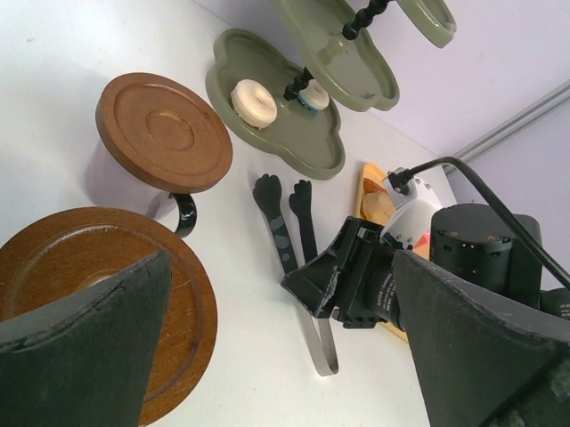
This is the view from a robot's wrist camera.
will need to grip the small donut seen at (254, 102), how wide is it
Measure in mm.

Around 66 millimetres

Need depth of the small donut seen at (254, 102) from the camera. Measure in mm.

Around 510 millimetres

